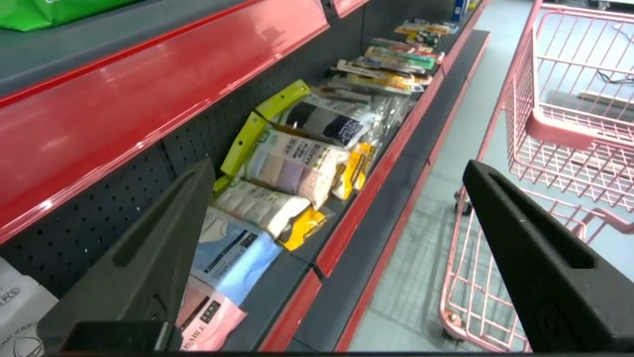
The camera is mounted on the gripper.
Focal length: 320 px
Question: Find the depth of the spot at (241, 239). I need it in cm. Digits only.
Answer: 53.2

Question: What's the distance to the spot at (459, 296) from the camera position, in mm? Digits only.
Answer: 1032

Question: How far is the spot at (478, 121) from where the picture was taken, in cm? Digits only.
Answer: 173.5

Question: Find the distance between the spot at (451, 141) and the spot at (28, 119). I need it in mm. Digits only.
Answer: 1678

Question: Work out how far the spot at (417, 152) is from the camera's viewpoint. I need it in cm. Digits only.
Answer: 133.7

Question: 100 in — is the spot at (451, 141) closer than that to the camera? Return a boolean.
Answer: true

